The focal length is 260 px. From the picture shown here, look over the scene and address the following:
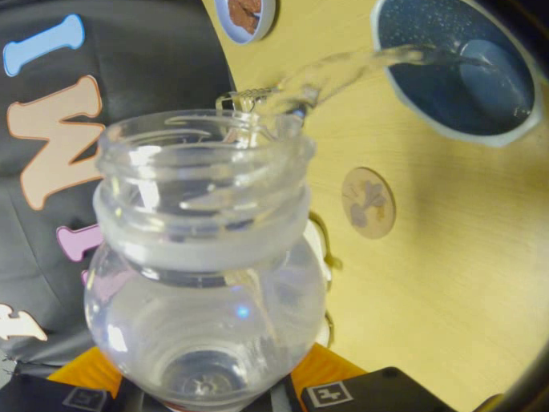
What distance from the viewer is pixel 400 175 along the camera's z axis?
0.229 meters

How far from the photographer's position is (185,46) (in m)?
0.561

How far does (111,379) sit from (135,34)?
0.821 m

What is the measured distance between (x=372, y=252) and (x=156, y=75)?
0.672m

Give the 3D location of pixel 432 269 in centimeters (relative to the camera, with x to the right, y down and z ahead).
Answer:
(15.5, 6.3, 21.1)

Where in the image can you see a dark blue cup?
(454, 61)

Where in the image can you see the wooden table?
[475, 268]

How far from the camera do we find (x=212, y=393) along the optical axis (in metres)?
0.059

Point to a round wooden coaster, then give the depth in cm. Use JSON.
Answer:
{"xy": [367, 202], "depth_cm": 28.2}

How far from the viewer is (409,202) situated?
0.742 ft

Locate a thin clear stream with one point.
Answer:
(339, 73)

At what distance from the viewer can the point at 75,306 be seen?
62.2cm

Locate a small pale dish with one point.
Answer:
(245, 2)

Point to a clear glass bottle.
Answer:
(203,260)

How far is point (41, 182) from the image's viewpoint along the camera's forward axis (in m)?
0.506

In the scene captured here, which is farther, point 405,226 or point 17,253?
point 17,253

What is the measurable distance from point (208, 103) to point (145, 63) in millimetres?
223

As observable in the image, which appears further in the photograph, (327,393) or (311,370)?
(311,370)

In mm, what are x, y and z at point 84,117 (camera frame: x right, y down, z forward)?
(-478, -286, 523)

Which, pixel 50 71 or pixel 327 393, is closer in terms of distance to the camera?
pixel 327 393

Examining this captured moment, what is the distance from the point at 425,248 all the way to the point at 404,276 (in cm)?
5.1

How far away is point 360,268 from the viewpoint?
318mm

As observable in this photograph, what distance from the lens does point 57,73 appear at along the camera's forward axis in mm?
452
